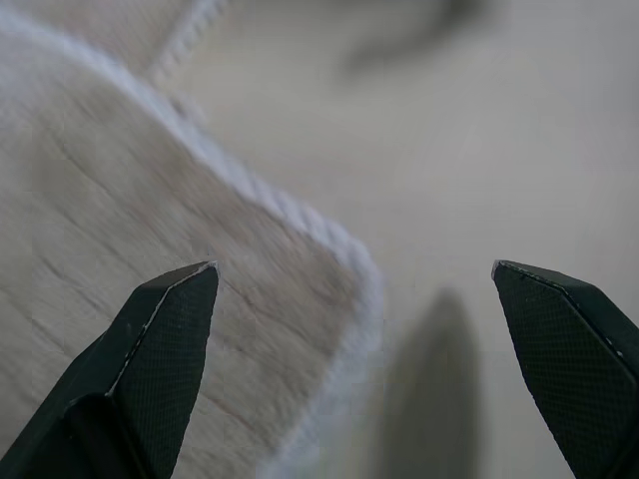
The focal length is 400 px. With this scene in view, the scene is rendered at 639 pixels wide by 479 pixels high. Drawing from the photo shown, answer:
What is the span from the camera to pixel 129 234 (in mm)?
113

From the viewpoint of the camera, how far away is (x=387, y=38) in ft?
0.528

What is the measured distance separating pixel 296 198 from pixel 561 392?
0.082 meters

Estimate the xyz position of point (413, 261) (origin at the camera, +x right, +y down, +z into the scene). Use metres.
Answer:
(0.027, 0.006, 0.114)

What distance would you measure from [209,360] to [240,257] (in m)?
0.028

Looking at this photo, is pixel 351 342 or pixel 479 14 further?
pixel 479 14

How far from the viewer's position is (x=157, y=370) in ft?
0.222

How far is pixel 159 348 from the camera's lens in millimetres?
69

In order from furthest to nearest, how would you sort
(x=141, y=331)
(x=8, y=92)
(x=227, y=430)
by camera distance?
(x=8, y=92), (x=227, y=430), (x=141, y=331)

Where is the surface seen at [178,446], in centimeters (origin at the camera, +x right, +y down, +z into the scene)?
(-2.7, 4.0, 7.5)

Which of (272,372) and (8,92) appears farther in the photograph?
(8,92)

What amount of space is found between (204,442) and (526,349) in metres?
0.076

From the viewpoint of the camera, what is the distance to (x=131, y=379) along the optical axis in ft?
0.197

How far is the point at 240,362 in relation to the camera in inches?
3.92

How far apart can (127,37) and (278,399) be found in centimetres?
15.8

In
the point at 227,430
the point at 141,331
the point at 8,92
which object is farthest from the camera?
the point at 8,92

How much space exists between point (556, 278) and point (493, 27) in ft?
0.424

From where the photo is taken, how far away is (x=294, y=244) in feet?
0.366

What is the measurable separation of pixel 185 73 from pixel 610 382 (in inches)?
6.30

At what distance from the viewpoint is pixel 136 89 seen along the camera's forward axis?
0.145 meters

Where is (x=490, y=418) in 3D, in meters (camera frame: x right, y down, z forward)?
(0.043, 0.045, 0.098)

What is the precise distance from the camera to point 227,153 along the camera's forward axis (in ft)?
0.421

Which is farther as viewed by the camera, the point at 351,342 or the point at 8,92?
the point at 8,92
